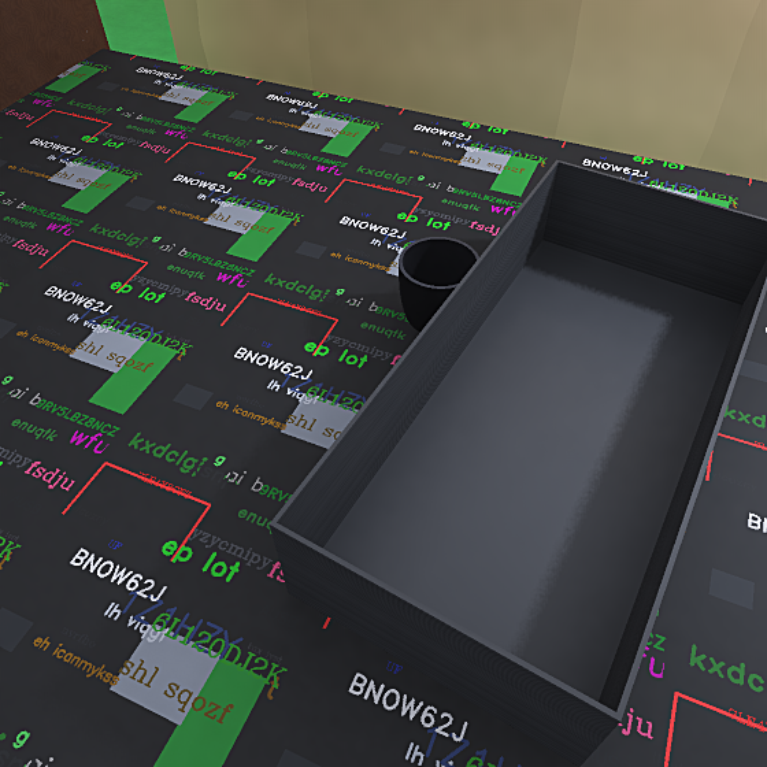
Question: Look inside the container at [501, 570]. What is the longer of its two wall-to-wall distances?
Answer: 35.7 centimeters

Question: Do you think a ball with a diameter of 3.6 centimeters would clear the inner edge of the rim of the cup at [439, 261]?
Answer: yes

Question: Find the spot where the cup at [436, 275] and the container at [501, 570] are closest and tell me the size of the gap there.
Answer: 0.5 centimeters

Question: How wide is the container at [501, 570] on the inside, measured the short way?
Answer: 16.1 centimeters

